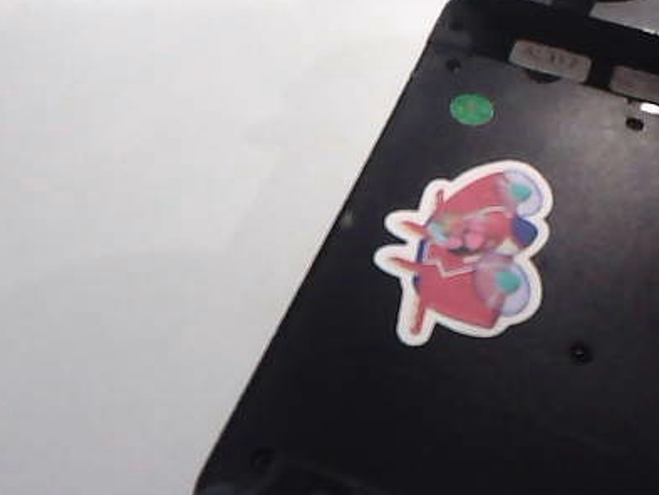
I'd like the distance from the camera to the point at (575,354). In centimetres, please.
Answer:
13.9 cm
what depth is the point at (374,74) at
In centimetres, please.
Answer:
21.8 cm
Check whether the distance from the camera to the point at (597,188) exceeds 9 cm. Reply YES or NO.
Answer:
YES
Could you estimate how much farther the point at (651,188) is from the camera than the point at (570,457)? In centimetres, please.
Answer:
3.7 cm
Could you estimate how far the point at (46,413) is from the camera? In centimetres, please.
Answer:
15.5 cm
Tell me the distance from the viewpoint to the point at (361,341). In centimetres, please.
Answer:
14.0 cm
